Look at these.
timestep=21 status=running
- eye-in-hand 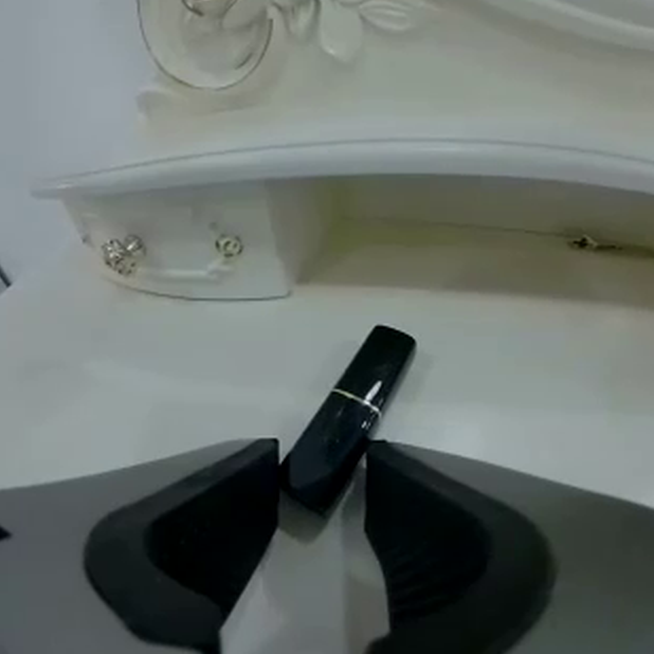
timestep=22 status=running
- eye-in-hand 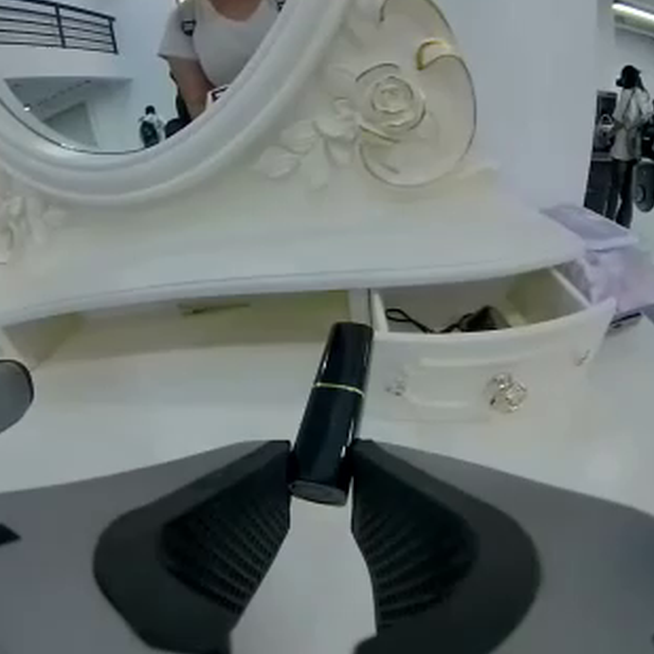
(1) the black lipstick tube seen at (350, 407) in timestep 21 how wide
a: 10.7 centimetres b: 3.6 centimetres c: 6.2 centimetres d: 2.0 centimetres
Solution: d
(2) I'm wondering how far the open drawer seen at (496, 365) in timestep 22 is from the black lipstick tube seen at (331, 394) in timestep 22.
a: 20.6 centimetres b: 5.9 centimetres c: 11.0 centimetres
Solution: c
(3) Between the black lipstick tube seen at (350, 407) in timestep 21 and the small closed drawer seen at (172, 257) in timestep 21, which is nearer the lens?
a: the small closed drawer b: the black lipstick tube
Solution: b
